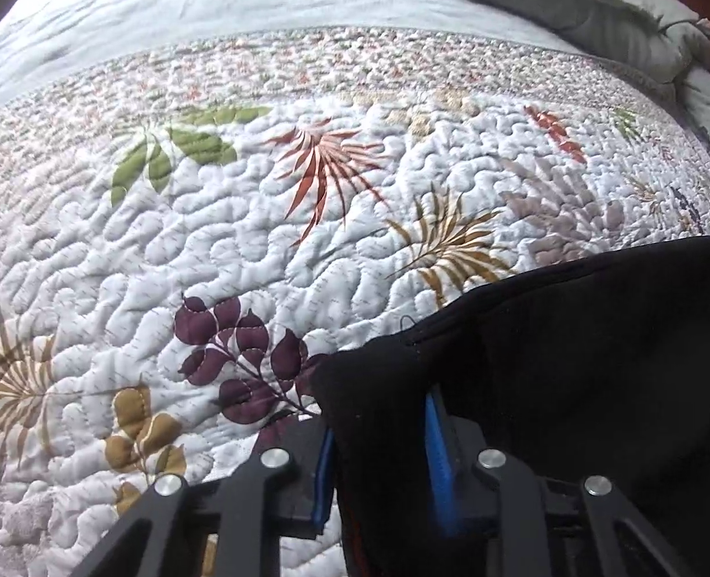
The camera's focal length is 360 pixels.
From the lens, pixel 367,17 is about 384 millimetres away.
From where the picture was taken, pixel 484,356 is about 129 millimetres away.
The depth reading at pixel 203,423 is 143 millimetres.
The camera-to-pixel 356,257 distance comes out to 202 millimetres.
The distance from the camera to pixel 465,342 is 128 millimetres.
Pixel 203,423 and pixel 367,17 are 501 millimetres apart.
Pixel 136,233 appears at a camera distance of 177 millimetres.
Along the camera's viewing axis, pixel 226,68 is 278 millimetres out.
